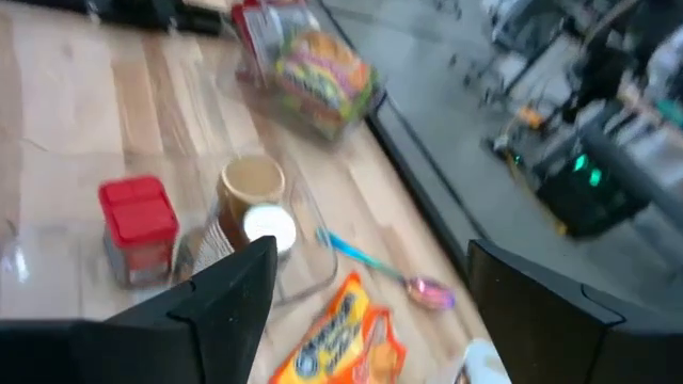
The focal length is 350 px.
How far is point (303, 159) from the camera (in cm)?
53.3
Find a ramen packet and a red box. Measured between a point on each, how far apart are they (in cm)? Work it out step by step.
Ramen packet: pixel (349, 352), depth ≈ 32.8 cm
Red box: pixel (141, 219), depth ≈ 27.6 cm
Offset across the image ≈ 21.2 cm
Depth offset = 32.8 − 27.6 = 5.2 cm
Total distance = √(offset across the image² + depth offset²) = √(21.2² + 5.2²) = 21.8 cm
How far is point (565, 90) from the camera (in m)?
3.08
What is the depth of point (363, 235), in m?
0.49
